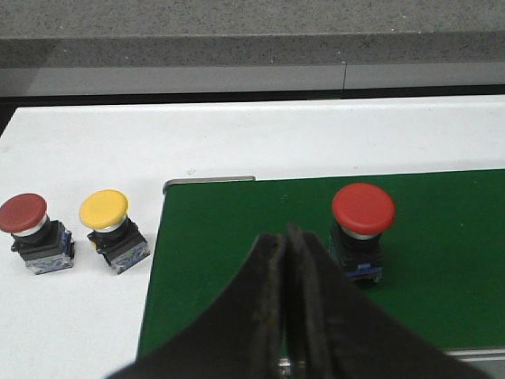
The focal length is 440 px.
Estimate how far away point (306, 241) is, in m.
0.105
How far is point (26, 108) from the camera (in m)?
0.557
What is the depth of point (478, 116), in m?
0.536
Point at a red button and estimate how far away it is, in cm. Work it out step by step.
Location: (364, 209)
Endpoints: (332, 208), (394, 208)
Size in the image = 394 - 332 = 62 px
True size ~ 3.8 cm
Depth = focal length * true size / size in the image = 440 * 3.8 / 62 = 27.0 cm
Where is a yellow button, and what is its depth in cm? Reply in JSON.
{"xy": [103, 211], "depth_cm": 35.8}
